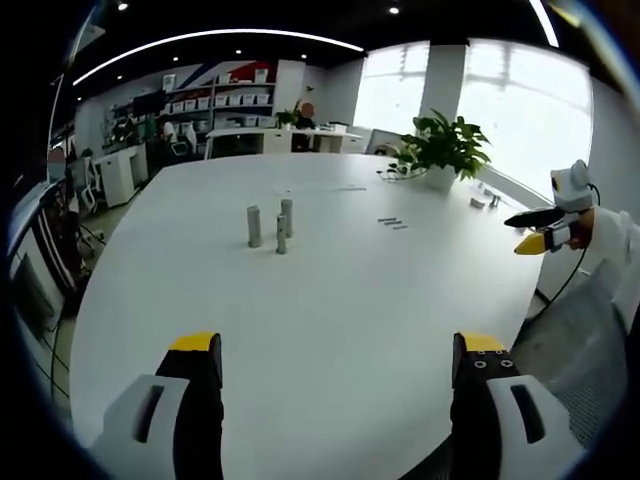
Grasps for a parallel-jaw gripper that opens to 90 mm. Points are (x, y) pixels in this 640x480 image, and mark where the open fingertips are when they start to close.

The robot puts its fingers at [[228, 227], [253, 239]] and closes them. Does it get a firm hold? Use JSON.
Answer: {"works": false, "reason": "misses"}

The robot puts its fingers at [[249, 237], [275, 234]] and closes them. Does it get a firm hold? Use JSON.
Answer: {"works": false, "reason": "misses"}

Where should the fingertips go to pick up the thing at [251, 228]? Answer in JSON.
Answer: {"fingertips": [[242, 227], [266, 225]]}

